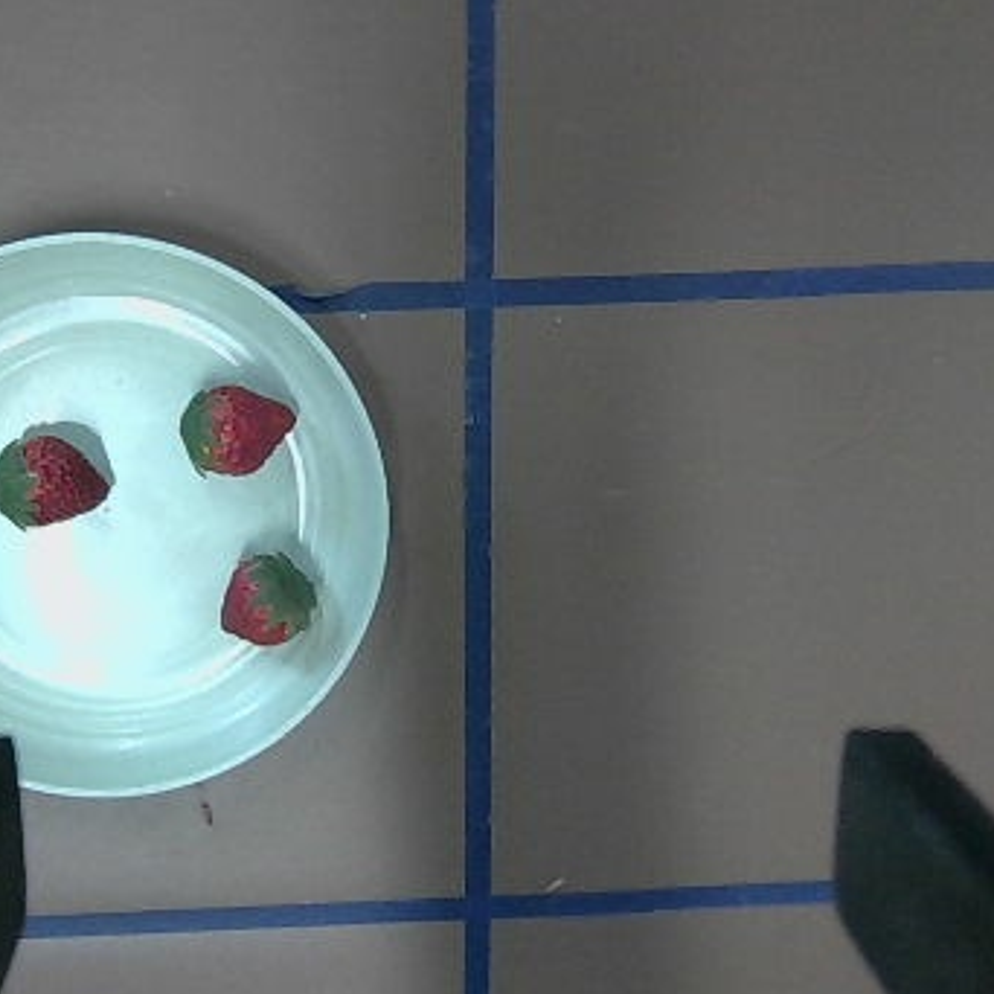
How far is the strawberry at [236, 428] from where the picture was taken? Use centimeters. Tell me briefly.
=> 45.1 cm from the camera.
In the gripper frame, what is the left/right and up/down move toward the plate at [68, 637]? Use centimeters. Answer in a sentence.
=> The gripper should go 11.1 cm to the left and 10.1 cm down.
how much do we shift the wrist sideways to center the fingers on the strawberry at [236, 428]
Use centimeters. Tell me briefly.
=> 4.8 cm to the left or so.
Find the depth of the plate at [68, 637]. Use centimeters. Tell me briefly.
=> Looks like 48.3 cm.
